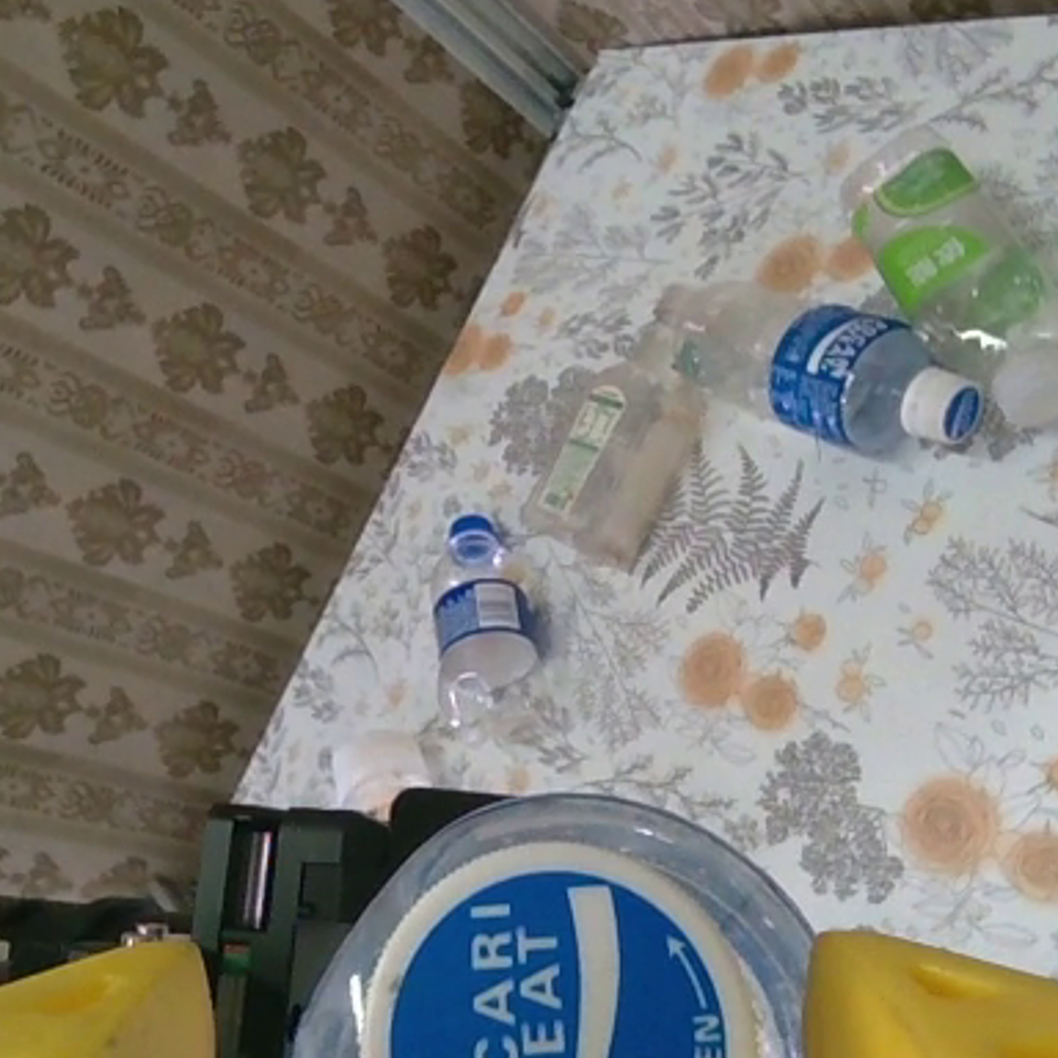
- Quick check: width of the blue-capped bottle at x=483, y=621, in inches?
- Maybe 2.3 in.
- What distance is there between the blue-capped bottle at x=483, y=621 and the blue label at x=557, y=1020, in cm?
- I'd say 52.2 cm.
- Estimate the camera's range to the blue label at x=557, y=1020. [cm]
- It's about 10.5 cm away.
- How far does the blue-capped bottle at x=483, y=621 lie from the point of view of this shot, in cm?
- 62.6 cm.
